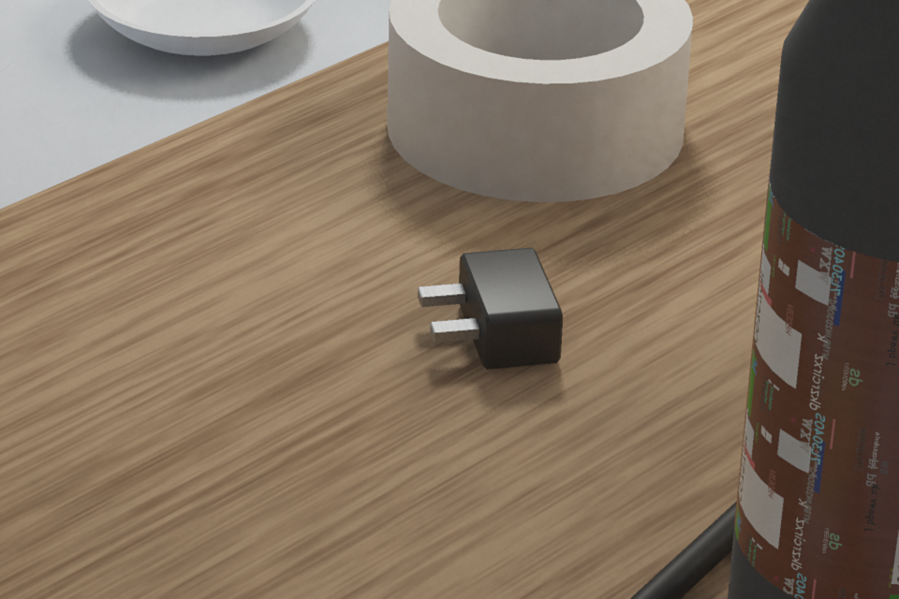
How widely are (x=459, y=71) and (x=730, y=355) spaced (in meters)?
0.148

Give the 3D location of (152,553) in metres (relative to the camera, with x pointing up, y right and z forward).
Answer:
(-0.075, -0.088, 0.822)

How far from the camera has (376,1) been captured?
1.142 m

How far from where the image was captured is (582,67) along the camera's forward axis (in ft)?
3.244

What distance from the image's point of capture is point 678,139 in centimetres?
103.0

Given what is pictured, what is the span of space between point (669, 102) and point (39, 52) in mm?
256

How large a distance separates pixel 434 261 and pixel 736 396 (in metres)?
0.126

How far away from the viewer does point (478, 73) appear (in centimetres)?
98.3

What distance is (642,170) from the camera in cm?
101.4

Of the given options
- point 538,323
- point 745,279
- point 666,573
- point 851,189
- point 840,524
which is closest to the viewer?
point 851,189

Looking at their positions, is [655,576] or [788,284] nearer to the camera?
[788,284]

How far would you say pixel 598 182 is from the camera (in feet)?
3.294

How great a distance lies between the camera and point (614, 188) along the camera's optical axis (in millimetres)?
1009

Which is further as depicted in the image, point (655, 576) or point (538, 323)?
point (538, 323)

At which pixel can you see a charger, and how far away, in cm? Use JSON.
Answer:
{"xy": [501, 309], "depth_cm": 90.1}

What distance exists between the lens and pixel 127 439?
0.871 meters

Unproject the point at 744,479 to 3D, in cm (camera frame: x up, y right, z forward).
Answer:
(-4.9, 8.0, 75.6)

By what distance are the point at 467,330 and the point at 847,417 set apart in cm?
21.9
